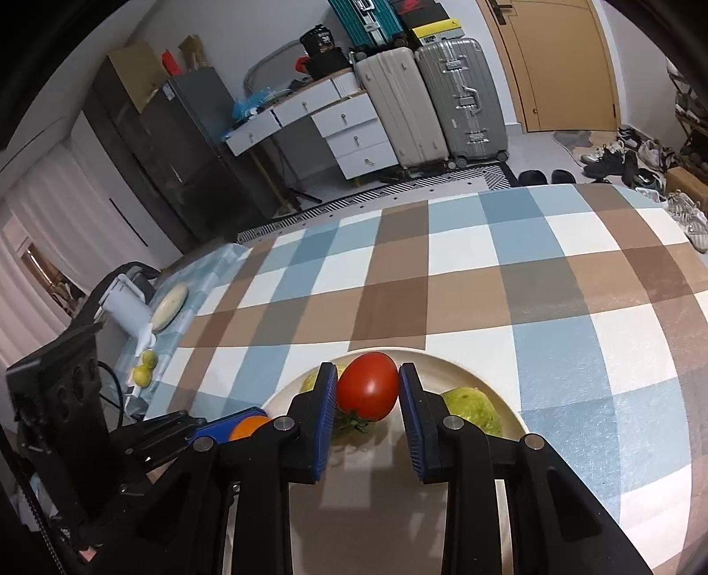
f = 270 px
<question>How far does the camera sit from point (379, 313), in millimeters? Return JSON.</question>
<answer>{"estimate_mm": 241}</answer>
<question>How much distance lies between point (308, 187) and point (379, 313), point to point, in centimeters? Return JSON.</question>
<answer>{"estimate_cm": 209.9}</answer>
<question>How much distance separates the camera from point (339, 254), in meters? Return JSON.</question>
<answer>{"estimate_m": 0.331}</answer>
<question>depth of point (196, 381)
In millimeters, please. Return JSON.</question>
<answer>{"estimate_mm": 288}</answer>
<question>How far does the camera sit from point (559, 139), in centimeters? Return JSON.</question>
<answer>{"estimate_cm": 123.6}</answer>
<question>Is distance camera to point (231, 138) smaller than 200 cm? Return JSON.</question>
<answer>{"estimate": true}</answer>
